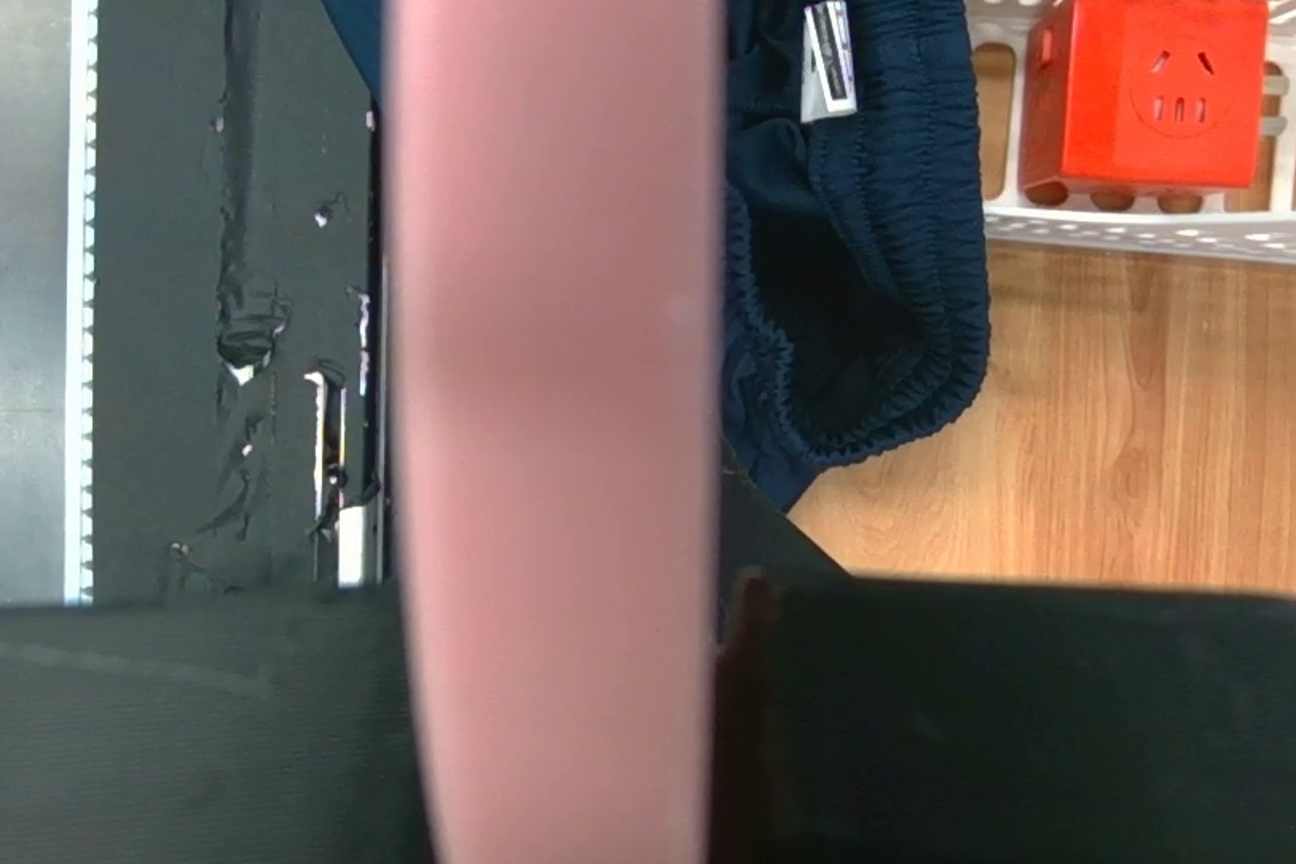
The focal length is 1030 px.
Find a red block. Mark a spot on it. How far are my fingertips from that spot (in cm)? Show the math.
Where the fingertips would meet: pixel (645, 429), depth ≈ 14.9 cm
Red block: pixel (1148, 56), depth ≈ 31.7 cm
Ahead = object depth − fingertip depth = 31.7 − 14.9 = 16.8 cm
Right of the fingertips ≈ 15.5 cm
Down from the fingertips ≈ -9.6 cm
Total distance = √(ahead² + right² + down²) = √(16.8² + 15.5² + (-9.6)²) = 24.8 cm
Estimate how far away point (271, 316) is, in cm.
41.4
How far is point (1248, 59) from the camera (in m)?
0.313
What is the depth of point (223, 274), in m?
0.415
